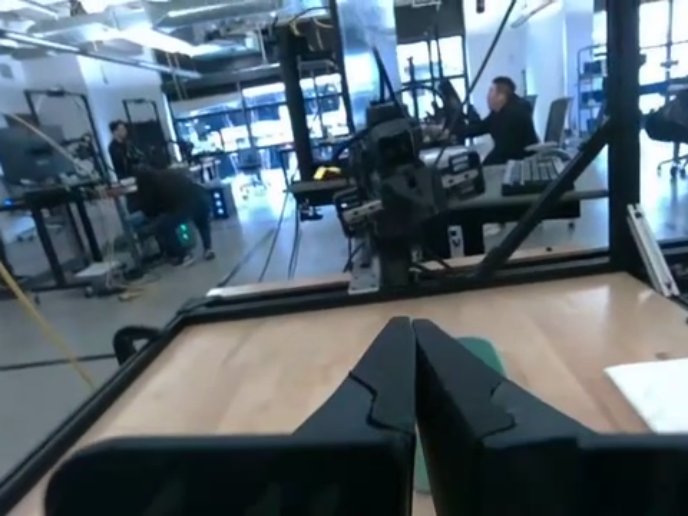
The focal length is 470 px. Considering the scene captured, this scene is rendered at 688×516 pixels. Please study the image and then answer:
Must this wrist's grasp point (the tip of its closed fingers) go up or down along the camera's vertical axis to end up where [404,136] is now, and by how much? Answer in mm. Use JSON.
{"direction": "up", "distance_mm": 163}

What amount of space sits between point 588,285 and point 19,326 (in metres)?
3.970

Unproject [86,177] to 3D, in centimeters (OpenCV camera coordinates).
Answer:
(-211.5, -66.8, 395.2)

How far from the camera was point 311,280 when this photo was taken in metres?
0.865

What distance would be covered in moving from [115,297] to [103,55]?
2.353 meters

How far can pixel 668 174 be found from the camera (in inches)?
140.71

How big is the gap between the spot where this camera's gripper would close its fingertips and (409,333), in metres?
0.014

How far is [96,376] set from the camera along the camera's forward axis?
2536 mm

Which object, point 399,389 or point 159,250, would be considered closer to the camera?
point 399,389

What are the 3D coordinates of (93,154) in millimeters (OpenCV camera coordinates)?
(-2096, -874, 4027)

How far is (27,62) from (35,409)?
11.545ft

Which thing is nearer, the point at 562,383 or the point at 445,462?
the point at 445,462

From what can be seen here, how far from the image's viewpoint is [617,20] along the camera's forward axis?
60.2 centimetres

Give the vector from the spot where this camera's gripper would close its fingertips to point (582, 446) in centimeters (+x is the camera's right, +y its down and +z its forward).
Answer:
(0.2, -0.5, -7.2)

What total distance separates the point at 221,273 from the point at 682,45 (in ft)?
13.638

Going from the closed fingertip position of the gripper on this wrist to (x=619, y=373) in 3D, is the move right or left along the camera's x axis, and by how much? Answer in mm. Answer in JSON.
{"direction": "right", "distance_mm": 256}

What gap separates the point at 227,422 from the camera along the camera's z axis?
499 mm

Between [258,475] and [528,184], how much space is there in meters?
1.076

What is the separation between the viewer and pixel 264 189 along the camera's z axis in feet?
16.110

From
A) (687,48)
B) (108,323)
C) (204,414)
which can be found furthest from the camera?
(687,48)

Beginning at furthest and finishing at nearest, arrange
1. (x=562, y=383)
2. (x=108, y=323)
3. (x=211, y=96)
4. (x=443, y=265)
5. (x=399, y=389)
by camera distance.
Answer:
(x=211, y=96)
(x=108, y=323)
(x=443, y=265)
(x=562, y=383)
(x=399, y=389)

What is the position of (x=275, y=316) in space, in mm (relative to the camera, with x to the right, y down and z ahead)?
(-110, 95, 766)

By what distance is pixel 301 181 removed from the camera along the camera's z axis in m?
1.241

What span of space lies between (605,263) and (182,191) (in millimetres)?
3908

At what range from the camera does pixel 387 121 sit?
1.947 ft

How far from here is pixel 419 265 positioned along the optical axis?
2.476 feet

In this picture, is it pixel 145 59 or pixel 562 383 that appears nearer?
pixel 562 383
